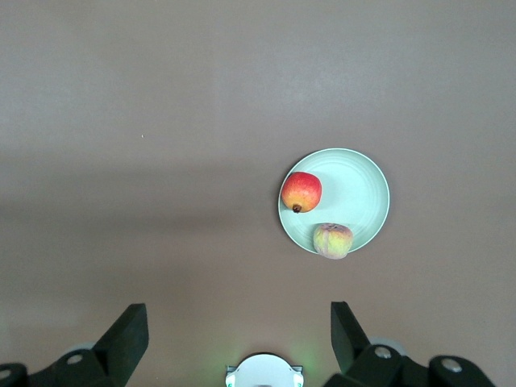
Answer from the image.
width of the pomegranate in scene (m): 0.075
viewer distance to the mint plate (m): 0.635
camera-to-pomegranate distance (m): 0.554
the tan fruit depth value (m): 0.592
